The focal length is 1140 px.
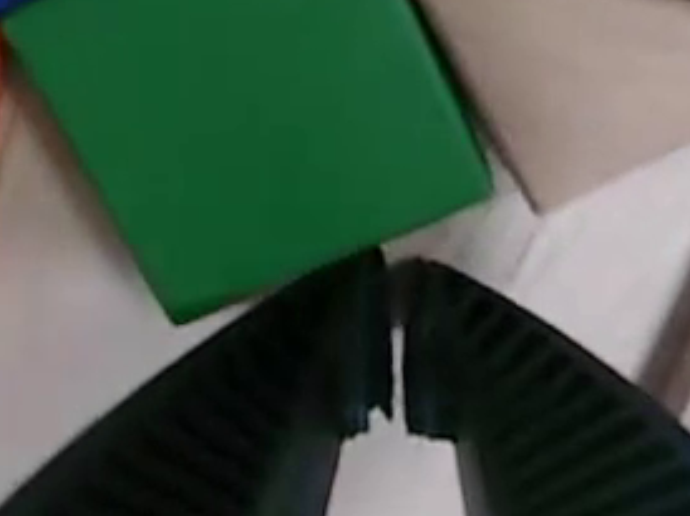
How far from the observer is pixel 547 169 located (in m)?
0.110

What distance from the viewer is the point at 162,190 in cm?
11.2

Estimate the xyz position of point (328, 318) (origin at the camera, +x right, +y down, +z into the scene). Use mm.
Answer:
(-2, 6, 114)

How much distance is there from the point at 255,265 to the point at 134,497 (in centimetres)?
2.9

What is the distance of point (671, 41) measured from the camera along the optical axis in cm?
10.5

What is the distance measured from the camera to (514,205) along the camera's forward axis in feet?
0.399

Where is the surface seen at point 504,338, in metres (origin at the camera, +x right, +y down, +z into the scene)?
(0.015, 0.008, 0.112)

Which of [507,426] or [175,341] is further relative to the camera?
[175,341]

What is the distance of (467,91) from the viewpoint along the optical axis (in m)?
0.109

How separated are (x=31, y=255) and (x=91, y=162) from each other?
0.019 meters

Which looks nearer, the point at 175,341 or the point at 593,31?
the point at 593,31

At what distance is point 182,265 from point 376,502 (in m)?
0.041

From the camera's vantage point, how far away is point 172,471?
9.6 cm

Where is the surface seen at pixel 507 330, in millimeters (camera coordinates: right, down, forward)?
(16, 7, 112)

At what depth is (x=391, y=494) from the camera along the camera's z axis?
0.138 meters

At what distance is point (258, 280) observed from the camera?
116 millimetres

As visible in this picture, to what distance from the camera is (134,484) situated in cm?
9.5

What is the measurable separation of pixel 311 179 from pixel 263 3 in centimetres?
1.8

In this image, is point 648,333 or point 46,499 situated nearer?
point 46,499
